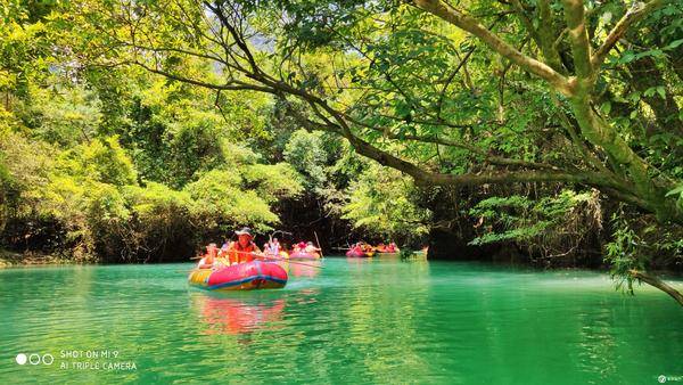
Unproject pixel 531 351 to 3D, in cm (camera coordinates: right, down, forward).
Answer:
(190, 159, 602)

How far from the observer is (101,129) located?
668cm

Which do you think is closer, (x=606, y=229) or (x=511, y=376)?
(x=511, y=376)

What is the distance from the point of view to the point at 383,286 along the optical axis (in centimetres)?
1327

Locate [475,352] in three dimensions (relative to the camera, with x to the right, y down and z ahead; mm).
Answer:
(1336, 1598, 6000)

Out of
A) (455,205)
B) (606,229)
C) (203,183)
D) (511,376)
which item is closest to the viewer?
(511,376)

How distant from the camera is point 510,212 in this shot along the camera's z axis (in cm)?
1738

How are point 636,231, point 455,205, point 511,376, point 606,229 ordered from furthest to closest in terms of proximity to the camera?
point 455,205 > point 606,229 > point 636,231 > point 511,376

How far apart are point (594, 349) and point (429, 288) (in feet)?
21.2

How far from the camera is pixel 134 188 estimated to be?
76.0ft

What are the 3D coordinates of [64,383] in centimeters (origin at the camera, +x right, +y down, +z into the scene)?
(-229, 158, 496)

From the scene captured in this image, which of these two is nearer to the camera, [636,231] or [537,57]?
[537,57]

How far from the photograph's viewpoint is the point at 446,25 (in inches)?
392

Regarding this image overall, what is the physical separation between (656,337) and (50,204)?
19636 millimetres

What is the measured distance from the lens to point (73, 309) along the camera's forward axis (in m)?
9.64

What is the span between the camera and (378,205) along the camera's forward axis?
67.6 ft

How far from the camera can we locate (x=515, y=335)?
6930mm

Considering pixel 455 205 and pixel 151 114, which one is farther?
pixel 151 114

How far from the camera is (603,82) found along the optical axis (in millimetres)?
3918

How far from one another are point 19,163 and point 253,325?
14.2m

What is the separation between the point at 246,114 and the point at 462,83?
2381 millimetres

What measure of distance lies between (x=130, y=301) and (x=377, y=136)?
7591 millimetres

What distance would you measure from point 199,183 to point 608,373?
21.5 m
